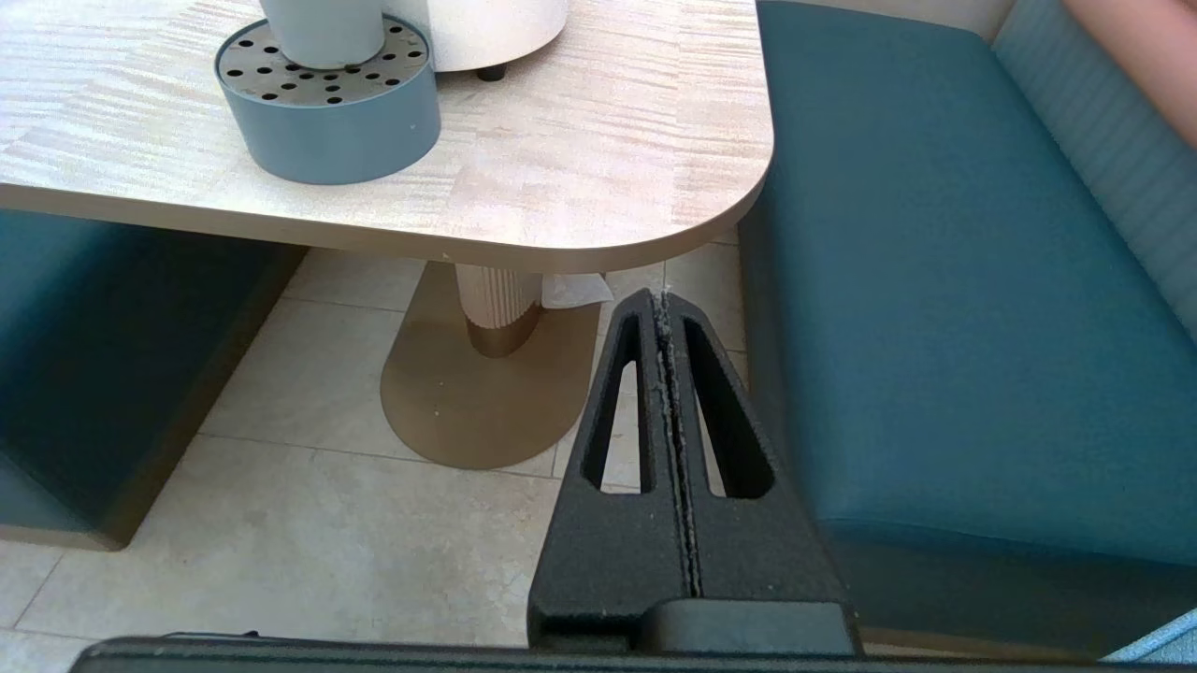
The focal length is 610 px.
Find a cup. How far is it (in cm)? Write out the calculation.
Position in the image: (323, 29)
Edge pixels: (273, 35), (384, 35)
Size in pixels = 384 - 273 = 111 px
Physical size ≈ 6.1 cm
Depth = focal length × physical size / size in pixels = 610 × 6.1 / 111 = 33.5 cm
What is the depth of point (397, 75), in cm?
35.3
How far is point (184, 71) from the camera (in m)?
0.428
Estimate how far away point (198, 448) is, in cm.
104.4
